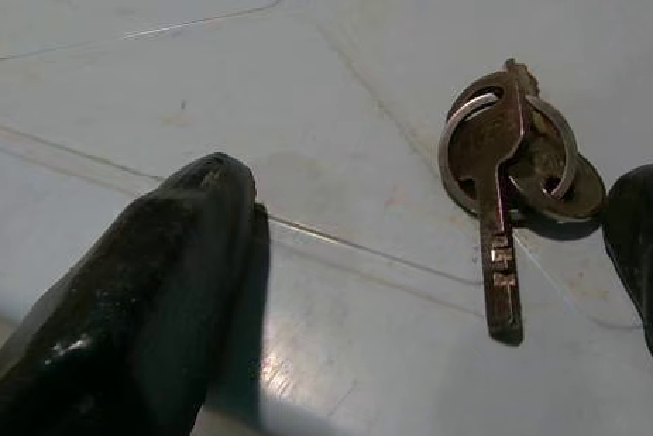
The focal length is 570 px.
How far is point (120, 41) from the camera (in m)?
0.14
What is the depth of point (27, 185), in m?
0.11
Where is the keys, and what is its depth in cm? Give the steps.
Pixel: (511, 170)
Edges: (471, 215), (599, 174)
Apparent size = √((599 − 471)² + (215 − 174)²) = 134 px
Physical size ≈ 2.7 cm
Depth = focal length × physical size ÷ apparent size = 570 × 2.7 ÷ 134 = 11.5 cm
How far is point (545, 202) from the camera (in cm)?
10.2
